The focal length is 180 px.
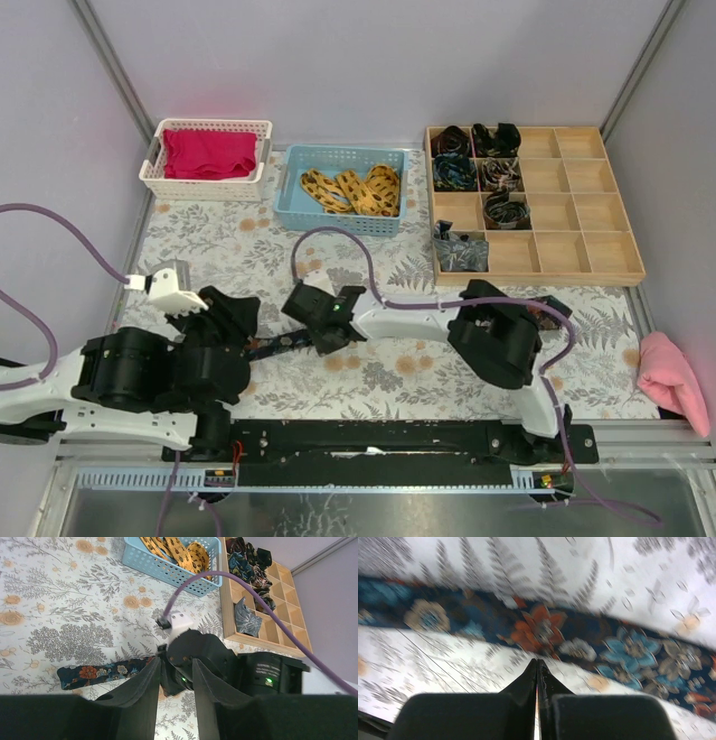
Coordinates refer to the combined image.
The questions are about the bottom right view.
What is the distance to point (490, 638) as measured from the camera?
14.4cm

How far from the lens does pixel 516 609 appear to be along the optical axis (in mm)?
135

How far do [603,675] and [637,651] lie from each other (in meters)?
0.03

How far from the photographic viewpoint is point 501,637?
142mm

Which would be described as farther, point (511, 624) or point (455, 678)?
point (455, 678)

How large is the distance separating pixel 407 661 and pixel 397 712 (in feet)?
0.23

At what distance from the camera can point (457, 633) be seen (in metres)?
0.14

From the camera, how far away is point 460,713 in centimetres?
3.2

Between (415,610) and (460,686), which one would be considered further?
(460,686)

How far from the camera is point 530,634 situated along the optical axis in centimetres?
14.1

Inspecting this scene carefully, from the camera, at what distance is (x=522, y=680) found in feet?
0.32

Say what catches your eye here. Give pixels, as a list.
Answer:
- floral tie (539, 627)

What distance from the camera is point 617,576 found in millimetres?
121

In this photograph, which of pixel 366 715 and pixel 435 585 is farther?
pixel 366 715

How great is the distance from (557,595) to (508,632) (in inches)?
1.81

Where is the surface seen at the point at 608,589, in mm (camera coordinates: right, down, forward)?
(48, -35, 125)

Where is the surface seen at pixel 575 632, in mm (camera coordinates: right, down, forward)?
(28, -7, 137)

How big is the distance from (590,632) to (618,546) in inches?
2.33
